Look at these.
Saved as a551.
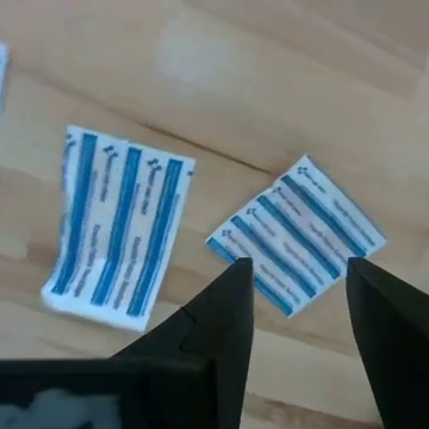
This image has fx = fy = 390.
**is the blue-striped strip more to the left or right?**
left

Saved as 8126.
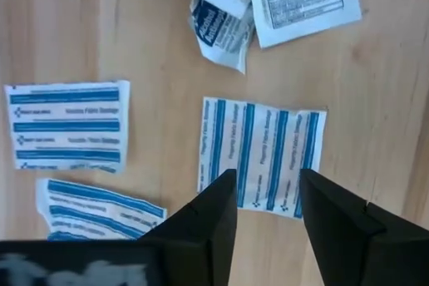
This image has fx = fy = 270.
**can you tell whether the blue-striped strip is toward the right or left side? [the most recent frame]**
right

